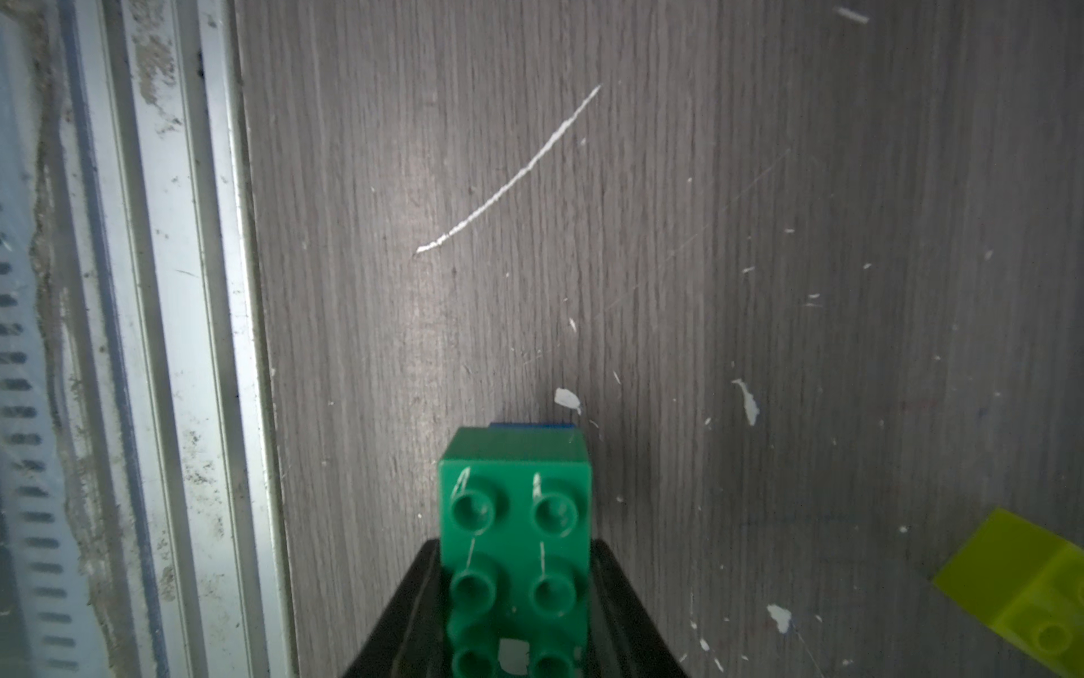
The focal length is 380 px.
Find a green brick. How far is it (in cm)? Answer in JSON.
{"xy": [514, 474], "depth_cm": 7.7}
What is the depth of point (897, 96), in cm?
11.3
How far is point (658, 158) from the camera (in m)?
0.123
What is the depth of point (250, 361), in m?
0.150
